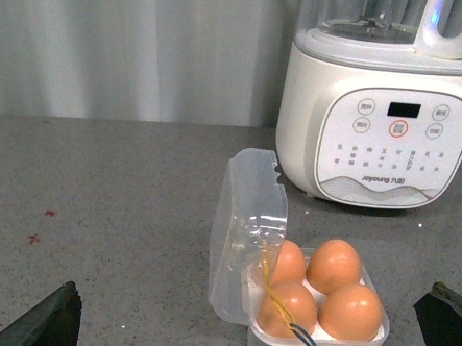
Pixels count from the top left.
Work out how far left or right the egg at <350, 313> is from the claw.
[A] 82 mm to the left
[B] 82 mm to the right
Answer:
B
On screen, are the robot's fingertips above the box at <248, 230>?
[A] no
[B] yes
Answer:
A
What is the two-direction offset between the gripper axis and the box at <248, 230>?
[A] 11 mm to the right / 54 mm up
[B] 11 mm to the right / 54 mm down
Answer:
B
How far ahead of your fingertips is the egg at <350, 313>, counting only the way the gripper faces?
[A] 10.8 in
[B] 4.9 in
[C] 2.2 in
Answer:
B
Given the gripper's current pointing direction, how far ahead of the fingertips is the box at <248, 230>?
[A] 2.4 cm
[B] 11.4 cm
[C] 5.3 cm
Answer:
B
